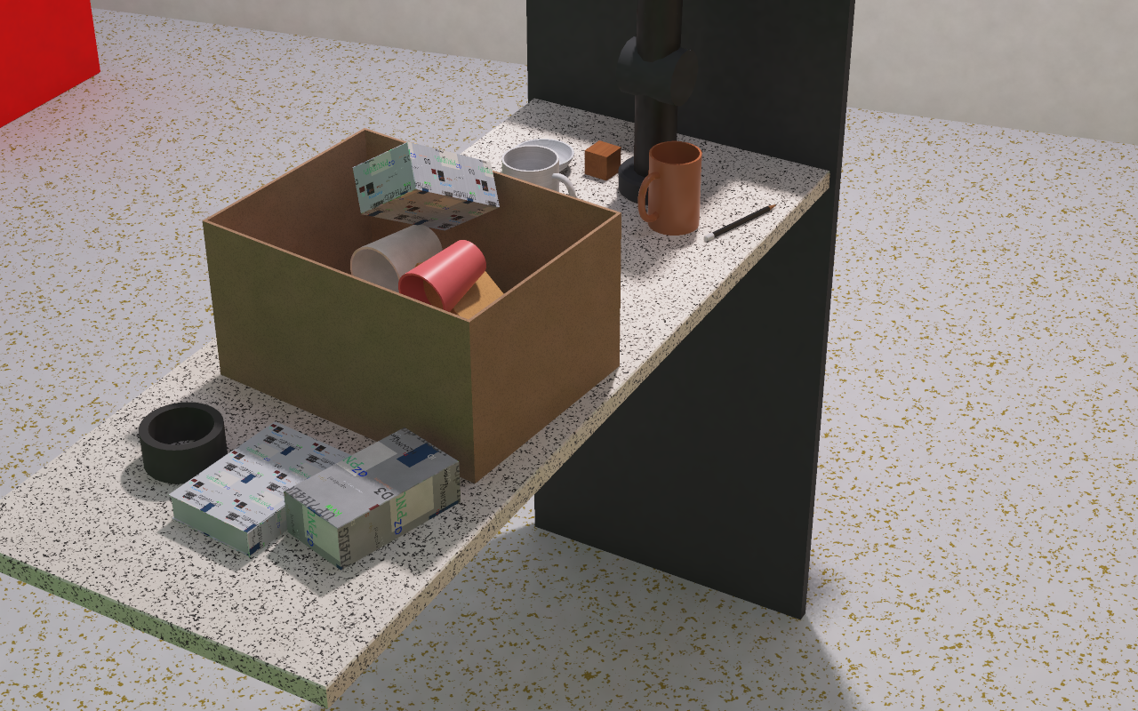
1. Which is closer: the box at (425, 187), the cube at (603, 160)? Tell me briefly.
The box is nearer the lens.
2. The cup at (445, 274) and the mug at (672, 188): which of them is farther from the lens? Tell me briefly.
The mug is further away.
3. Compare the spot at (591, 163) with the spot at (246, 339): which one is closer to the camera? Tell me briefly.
I'd say the spot at (246, 339).
